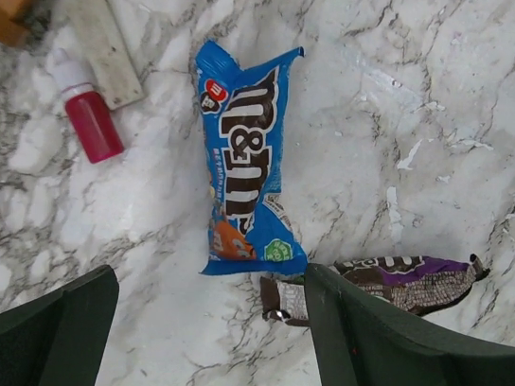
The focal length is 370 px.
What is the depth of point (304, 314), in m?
0.215
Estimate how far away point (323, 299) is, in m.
0.122
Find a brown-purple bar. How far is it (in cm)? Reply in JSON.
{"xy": [395, 283], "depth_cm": 19.9}
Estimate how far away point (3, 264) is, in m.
0.233
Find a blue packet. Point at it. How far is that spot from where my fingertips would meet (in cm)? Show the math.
Where the fingertips would meet: pixel (209, 272), depth ≈ 14.9 cm
Blue packet: pixel (243, 165), depth ≈ 17.4 cm
Ahead = object depth - fingertip depth = 17.4 - 14.9 = 2.5 cm
Right of the fingertips ≈ 1.5 cm
Down from the fingertips ≈ -4.7 cm
Straight-line distance = sqrt(ahead^2 + right^2 + down^2) = sqrt(2.5^2 + 1.5^2 + (-4.7)^2) = 5.5 cm
